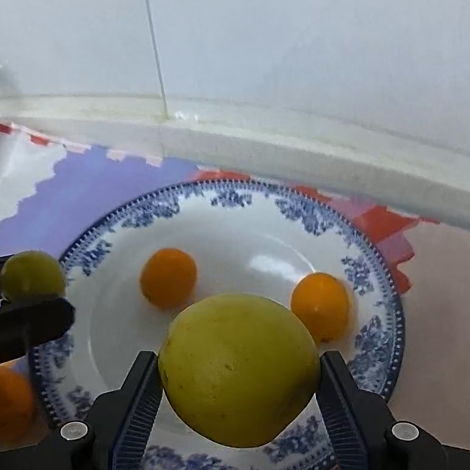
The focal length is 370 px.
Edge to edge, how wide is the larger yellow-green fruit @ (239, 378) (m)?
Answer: about 0.045 m
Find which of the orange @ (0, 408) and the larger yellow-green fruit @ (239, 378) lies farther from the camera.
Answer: the orange
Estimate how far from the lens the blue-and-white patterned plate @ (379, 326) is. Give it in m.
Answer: about 0.192 m
